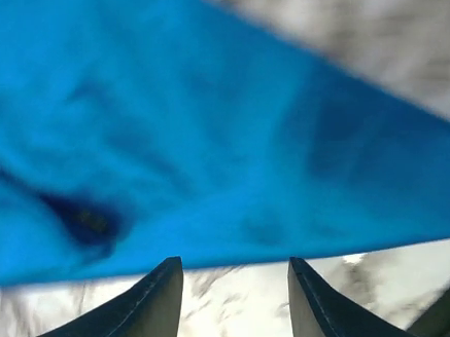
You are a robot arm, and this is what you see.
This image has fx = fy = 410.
the cloth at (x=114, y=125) forward distance from tips along the approach axis:
8.5 centimetres.
the cloth sideways distance from gripper:
Left by 6.2 centimetres.
